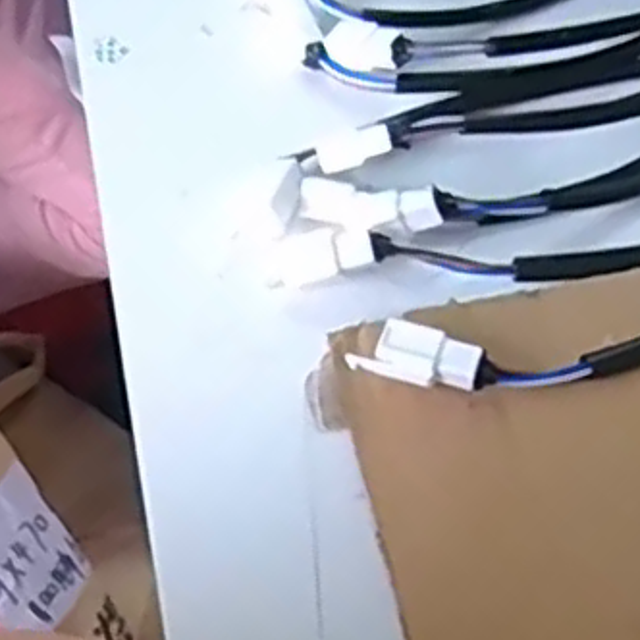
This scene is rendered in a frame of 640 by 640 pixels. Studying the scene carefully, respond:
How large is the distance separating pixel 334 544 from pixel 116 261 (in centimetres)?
12.6

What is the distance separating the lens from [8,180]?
0.951 m

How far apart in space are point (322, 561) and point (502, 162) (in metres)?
0.162

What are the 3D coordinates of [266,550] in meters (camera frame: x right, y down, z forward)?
(-0.015, 0.065, 0.316)

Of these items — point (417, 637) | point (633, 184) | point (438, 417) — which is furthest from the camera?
point (633, 184)

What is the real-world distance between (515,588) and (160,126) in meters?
0.216

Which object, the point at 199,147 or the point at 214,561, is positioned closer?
the point at 214,561

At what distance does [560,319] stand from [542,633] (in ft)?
0.330

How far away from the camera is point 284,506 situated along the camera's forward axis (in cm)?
32.3

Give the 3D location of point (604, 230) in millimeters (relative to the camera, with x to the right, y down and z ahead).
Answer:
(95, -30, 372)

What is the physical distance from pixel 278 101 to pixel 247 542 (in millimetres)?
182

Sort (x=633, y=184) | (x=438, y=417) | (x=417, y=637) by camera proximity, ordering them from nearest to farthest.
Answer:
(x=417, y=637)
(x=438, y=417)
(x=633, y=184)

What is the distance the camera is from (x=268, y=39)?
44.1 cm

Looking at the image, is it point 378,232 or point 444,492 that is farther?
point 378,232

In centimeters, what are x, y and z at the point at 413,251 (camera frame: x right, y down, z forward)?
(3.0, -2.2, 35.8)

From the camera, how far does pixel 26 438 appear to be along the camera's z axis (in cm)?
105.4

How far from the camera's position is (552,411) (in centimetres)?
33.2

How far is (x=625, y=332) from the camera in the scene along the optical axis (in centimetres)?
34.6

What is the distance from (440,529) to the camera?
316 millimetres

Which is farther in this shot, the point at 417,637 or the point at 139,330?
the point at 139,330

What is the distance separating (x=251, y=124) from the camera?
0.414 metres

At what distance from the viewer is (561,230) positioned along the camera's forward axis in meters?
0.368

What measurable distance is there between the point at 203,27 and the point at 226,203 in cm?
10.0
